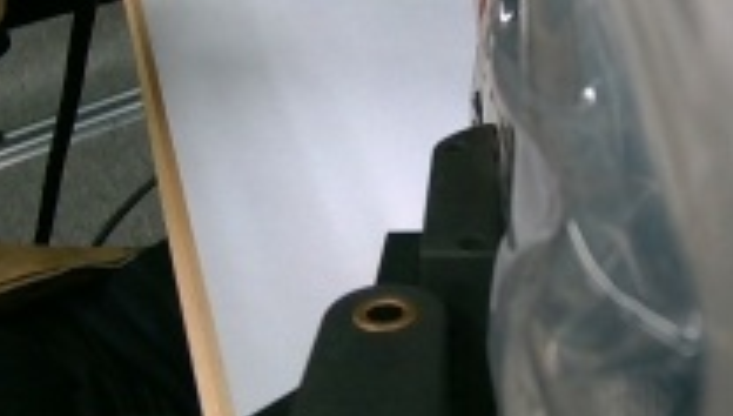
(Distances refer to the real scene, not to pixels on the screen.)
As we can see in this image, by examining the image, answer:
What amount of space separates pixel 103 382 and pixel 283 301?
0.446ft

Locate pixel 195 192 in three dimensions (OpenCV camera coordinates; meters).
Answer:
(-0.087, -0.009, 0.424)

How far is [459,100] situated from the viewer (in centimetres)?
41.9

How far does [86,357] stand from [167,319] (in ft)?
0.151

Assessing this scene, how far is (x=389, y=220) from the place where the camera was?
38.1 cm

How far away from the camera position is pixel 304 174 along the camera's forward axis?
1.352ft

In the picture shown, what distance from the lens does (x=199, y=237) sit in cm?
40.5

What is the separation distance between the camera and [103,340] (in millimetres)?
477

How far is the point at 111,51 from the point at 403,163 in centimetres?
132.6

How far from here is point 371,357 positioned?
66mm

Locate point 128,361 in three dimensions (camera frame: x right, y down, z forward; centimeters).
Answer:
(-13.0, 8.4, 46.6)

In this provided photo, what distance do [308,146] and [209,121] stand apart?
66 mm

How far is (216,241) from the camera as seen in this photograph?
0.400m

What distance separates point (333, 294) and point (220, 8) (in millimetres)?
240

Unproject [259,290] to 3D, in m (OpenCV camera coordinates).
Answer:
(-0.048, 0.038, 0.377)

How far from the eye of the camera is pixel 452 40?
449mm

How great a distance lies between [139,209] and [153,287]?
85.9 cm

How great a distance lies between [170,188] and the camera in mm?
438
